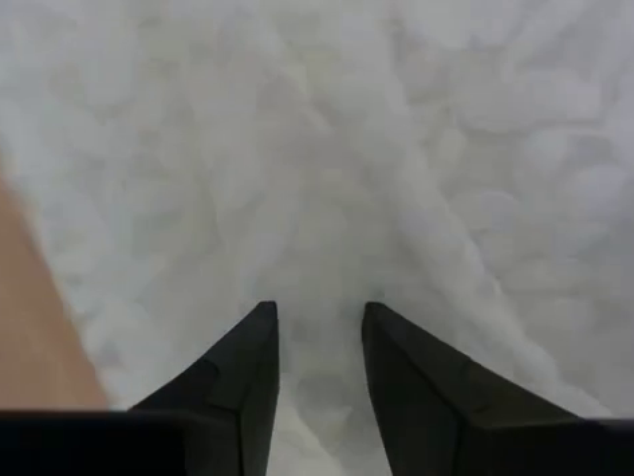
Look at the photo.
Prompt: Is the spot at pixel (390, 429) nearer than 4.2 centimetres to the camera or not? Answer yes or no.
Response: No

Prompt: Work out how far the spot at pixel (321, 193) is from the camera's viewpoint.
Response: 12.7 centimetres

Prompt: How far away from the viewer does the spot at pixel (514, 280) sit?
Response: 12.1 centimetres

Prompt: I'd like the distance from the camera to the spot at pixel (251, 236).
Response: 13.5 centimetres

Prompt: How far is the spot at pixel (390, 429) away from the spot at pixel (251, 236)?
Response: 7.1 centimetres

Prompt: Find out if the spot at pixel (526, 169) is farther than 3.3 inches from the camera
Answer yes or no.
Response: Yes

